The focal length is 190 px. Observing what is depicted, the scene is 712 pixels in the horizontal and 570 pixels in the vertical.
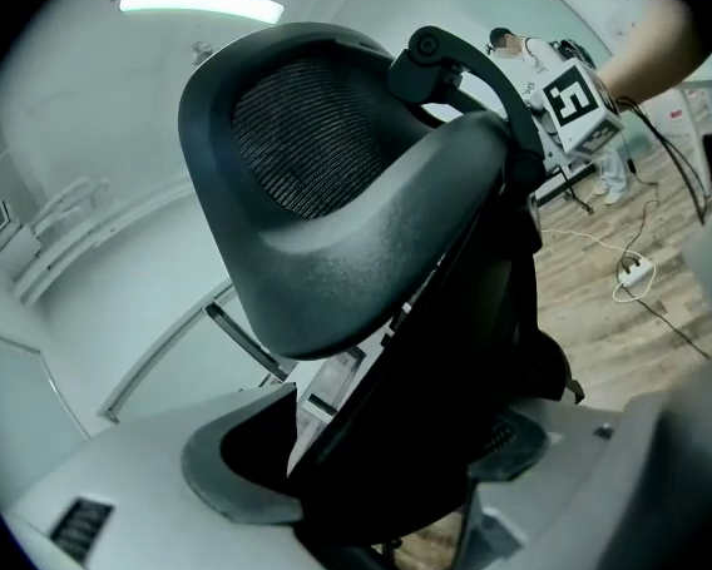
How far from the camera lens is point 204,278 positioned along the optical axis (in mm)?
1622

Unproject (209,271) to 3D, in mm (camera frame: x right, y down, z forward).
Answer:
(-1472, -147, 1677)

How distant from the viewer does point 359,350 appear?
263.7 centimetres

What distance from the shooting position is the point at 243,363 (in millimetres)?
1635

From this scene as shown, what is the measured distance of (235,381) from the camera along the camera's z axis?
1518 millimetres

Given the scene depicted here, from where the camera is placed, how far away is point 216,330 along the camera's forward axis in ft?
5.293

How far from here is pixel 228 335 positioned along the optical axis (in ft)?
5.471

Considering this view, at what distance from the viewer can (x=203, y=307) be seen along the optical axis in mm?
1630

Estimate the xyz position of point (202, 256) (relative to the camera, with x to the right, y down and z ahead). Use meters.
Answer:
(-1.586, -0.305, 1.682)

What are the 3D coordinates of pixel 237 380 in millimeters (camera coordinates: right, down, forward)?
(-1136, 888, 1537)

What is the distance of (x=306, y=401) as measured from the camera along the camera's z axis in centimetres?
107.6

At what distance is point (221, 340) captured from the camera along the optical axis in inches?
63.17
